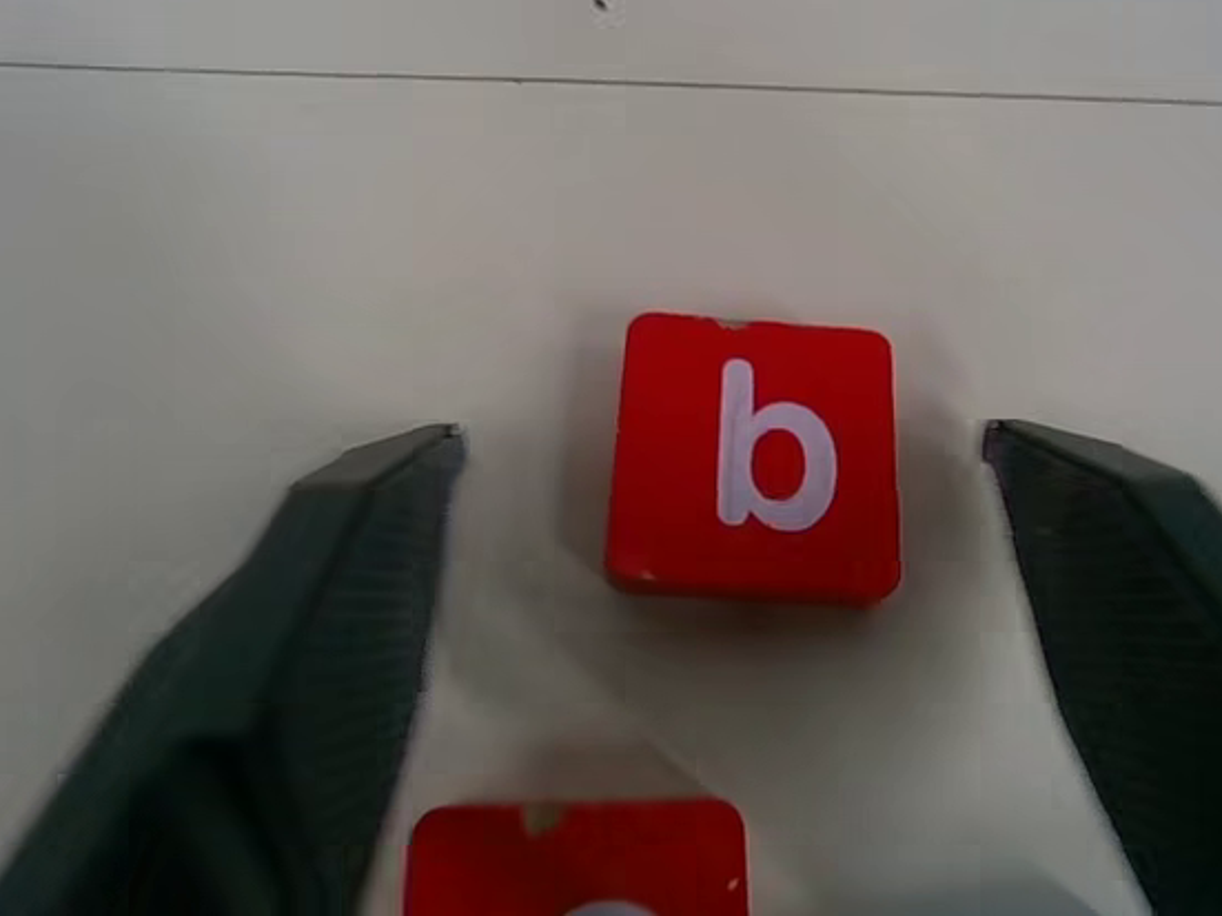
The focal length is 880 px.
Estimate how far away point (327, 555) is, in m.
0.07
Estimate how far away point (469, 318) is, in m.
0.12
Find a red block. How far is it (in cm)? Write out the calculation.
Pixel: (573, 855)
Endpoints: (406, 857), (746, 857)
Apparent size = 746 - 406 = 340 px
True size ≈ 3.3 cm
Depth = focal length * true size / apparent size = 880 * 3.3 / 340 = 8.5 cm
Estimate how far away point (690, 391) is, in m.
0.10
